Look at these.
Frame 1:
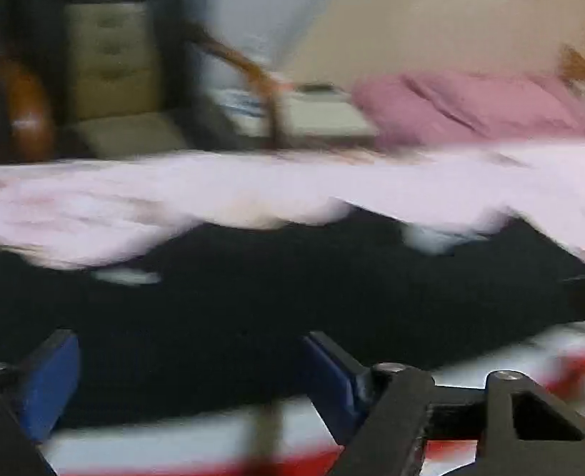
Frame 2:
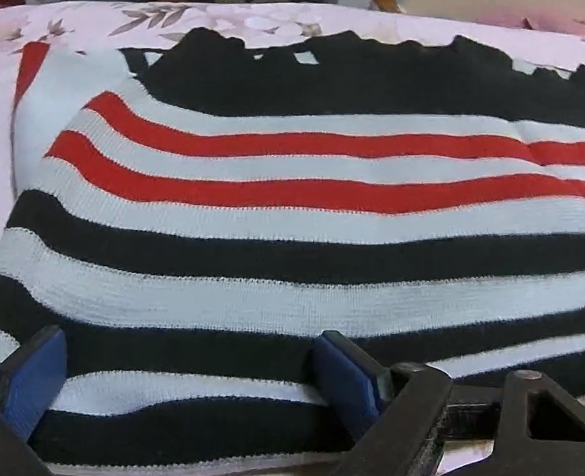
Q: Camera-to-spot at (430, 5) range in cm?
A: about 164.0 cm
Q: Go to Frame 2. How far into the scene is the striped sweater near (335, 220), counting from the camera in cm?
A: about 20.0 cm
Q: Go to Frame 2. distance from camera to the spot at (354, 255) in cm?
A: about 18.7 cm
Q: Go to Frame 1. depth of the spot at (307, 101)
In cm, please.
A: about 160.8 cm
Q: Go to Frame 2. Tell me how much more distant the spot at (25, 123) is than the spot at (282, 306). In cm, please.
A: about 5.8 cm
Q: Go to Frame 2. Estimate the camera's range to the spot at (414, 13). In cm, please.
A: about 164.3 cm
